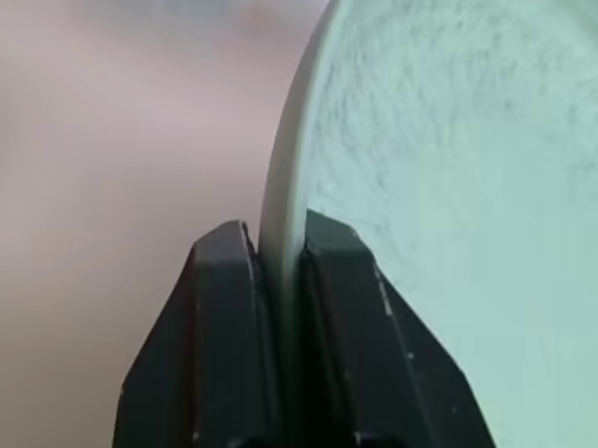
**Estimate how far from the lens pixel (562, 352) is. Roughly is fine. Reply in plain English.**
Approximately 6 in.

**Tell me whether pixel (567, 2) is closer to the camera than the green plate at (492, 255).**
No.

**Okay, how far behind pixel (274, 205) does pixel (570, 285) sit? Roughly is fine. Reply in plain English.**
Depth difference is 3 in.

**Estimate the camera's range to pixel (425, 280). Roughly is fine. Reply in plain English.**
Roughly 5 in from the viewpoint.

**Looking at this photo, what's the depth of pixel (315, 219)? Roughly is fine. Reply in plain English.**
3 in.

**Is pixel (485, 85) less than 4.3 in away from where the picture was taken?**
No.

